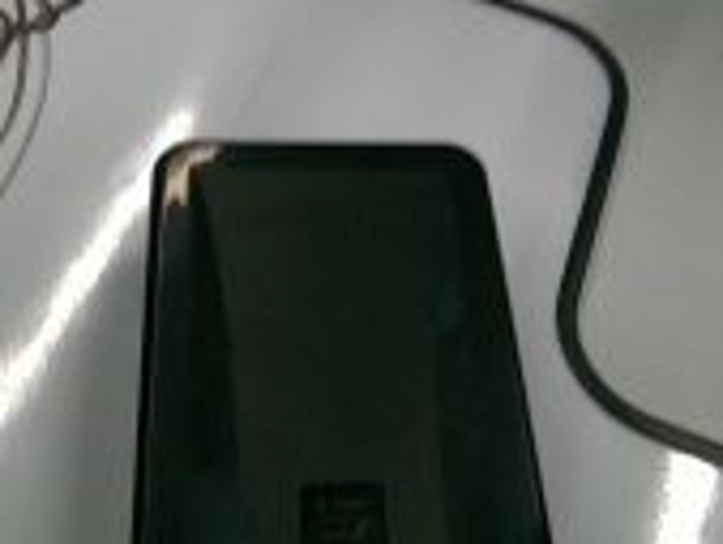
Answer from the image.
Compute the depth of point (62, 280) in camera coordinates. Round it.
15 centimeters, roughly.

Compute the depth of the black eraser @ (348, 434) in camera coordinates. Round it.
11 centimeters, roughly.

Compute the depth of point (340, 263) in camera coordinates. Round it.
13 centimeters, roughly.

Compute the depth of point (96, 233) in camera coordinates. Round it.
16 centimeters, roughly.

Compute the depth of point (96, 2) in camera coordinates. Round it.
18 centimeters, roughly.

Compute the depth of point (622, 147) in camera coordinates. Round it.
19 centimeters, roughly.

